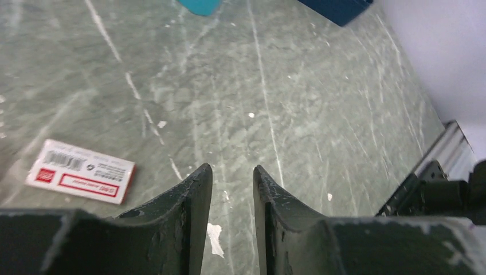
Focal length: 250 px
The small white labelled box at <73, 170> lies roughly 0.140 metres from the fingertips.
